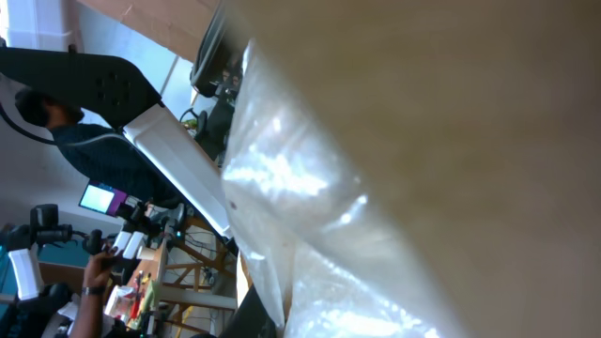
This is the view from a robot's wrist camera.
**what's the real distance the spot at pixel [187, 43] to the spot at pixel [158, 243]
Round it.**
1.27 metres

**Report the depth value at the spot at pixel [168, 217]. Round it.**
1.84 metres

**please estimate depth for the spot at pixel [69, 67]
Round it.**
0.30 metres

**Camera-wise, the spot at pixel [228, 71] or the spot at pixel [187, 43], which is closer?**
the spot at pixel [228, 71]

